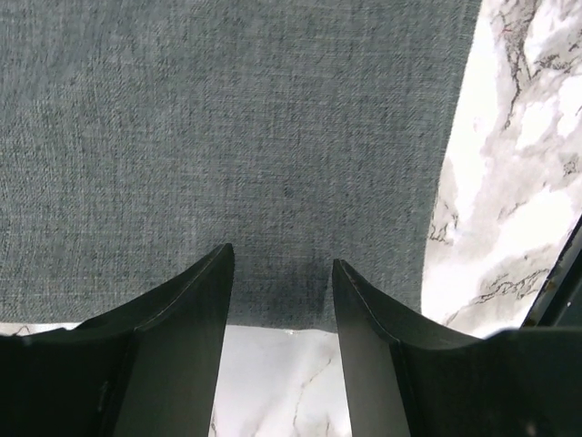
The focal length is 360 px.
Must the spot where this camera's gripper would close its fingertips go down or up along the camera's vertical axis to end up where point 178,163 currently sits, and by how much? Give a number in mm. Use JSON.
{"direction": "up", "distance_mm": 45}

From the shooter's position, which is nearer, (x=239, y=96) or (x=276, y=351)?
(x=239, y=96)

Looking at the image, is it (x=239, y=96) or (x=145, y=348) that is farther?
(x=239, y=96)

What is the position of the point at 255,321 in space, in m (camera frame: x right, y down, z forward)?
(-0.019, 0.050, 0.179)

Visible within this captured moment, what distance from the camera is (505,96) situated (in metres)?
0.165

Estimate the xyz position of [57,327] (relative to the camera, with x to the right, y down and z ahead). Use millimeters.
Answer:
(-112, 50, 168)

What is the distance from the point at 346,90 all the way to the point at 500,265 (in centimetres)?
12.2

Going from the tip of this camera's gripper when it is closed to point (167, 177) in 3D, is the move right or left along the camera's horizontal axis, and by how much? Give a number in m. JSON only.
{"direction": "left", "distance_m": 0.049}

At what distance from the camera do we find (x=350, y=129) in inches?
6.25

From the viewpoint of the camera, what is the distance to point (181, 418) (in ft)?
0.298

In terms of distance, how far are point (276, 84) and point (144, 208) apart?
0.261 ft

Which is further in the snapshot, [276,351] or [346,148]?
[276,351]

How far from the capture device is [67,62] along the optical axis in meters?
0.142

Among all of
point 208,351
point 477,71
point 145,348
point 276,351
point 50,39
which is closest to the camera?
point 145,348

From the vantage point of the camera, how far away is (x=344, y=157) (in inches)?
6.36

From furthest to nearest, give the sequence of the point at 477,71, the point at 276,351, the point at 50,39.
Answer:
the point at 276,351 → the point at 477,71 → the point at 50,39

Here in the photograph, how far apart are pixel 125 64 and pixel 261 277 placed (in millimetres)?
108

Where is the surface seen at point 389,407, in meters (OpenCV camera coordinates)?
(0.017, 0.033, 0.063)

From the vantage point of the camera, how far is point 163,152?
15.3 centimetres

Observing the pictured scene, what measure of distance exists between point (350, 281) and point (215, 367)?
0.213 feet

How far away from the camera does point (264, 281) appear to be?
172mm

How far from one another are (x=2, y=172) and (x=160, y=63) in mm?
82

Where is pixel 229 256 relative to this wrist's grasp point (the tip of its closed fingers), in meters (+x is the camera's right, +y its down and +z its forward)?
(-0.022, -0.004, 0.009)

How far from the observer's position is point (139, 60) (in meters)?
0.143

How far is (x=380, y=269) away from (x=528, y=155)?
9.2 cm

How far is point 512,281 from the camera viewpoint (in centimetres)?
19.0

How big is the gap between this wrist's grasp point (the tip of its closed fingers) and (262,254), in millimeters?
22
